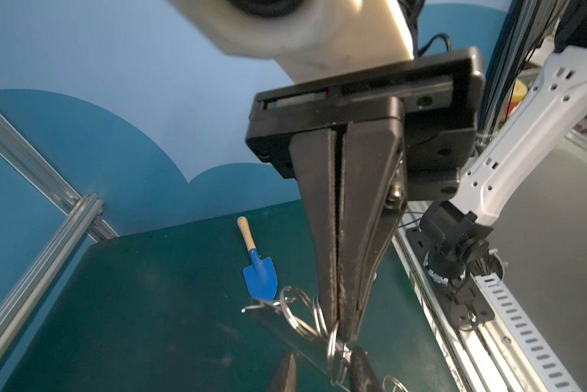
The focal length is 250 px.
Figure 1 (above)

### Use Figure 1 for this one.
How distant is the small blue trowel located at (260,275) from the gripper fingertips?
42 cm

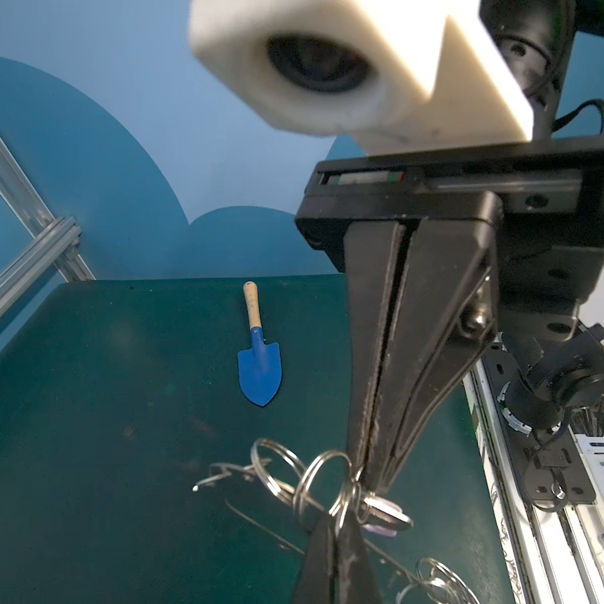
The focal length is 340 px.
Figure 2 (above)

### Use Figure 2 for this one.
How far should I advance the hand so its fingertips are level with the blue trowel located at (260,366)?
35 cm

